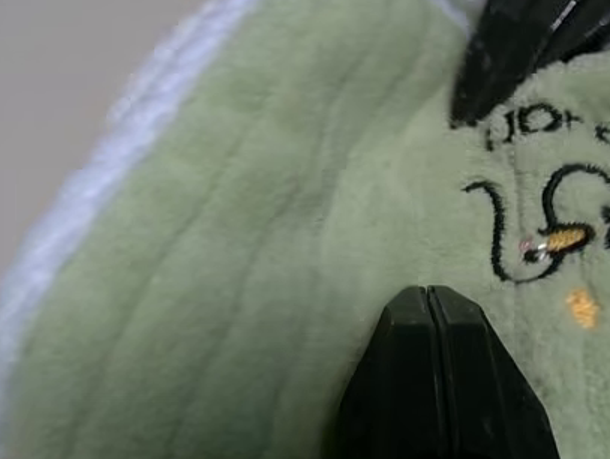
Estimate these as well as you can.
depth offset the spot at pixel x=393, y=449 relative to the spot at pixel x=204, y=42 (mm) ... -78
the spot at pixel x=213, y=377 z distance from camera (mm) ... 140
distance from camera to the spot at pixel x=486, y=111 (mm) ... 177
